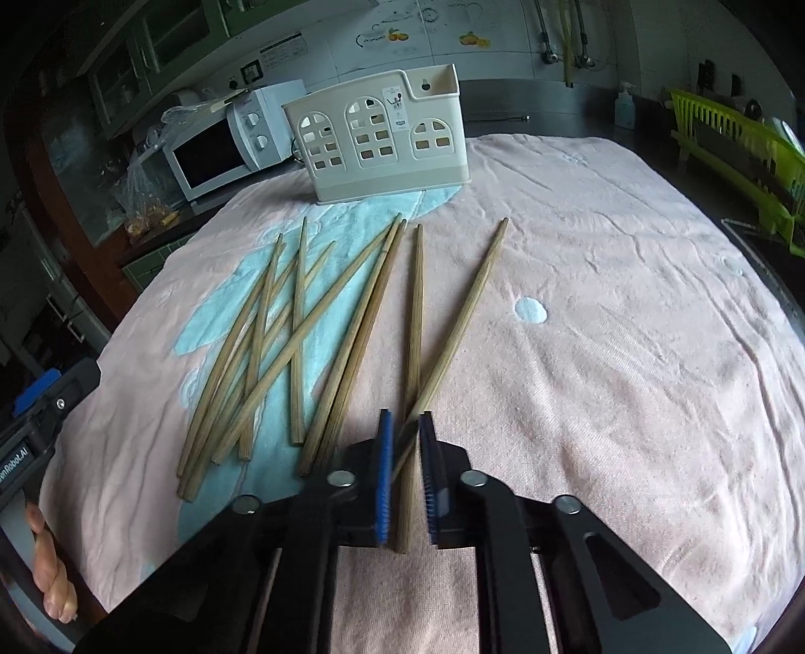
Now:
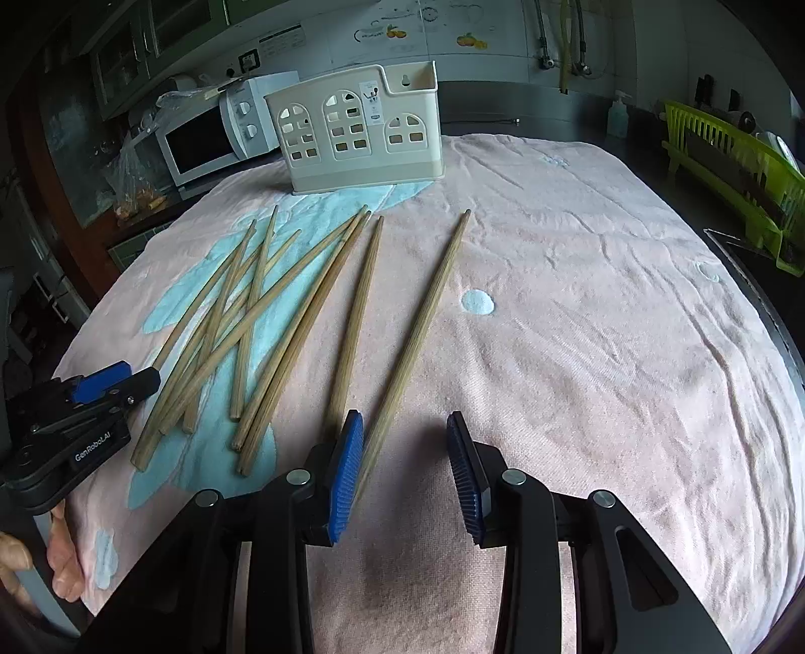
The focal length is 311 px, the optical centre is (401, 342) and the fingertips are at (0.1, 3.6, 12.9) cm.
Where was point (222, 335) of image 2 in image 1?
[268, 355]
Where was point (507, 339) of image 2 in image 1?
[566, 347]
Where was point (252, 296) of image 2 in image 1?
[296, 312]
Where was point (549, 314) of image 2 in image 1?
[599, 319]
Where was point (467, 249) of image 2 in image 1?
[512, 256]
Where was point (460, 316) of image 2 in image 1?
[517, 326]
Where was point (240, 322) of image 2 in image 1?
[289, 341]
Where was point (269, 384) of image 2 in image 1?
[332, 405]
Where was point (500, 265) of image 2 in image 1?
[547, 272]
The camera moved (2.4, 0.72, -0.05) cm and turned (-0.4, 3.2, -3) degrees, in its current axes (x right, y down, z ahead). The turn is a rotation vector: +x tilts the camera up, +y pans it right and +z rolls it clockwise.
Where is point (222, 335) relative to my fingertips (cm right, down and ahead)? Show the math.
Match in image 1: (268, 355)
Lens distortion: too large to triangulate
Depth ≈ 19.1 cm
Right of the camera ≈ -12.5 cm
Down from the camera ≈ -0.5 cm
From the fingertips = (right, down, depth) - fingertips = (-12.5, -0.5, 19.1) - (0.1, 3.6, 12.9) = (-12.6, -4.1, 6.2) cm
Would the fingertips close on that exact spot? no
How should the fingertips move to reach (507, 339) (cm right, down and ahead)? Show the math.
Match in image 1: (566, 347)
Lens distortion: too large to triangulate
Depth ≈ 15.5 cm
Right of the camera ≈ 5.6 cm
Down from the camera ≈ -0.1 cm
From the fingertips = (right, down, depth) - fingertips = (5.6, -0.1, 15.5) - (0.1, 3.6, 12.9) = (5.5, -3.7, 2.6) cm
Would the fingertips close on that exact spot? no
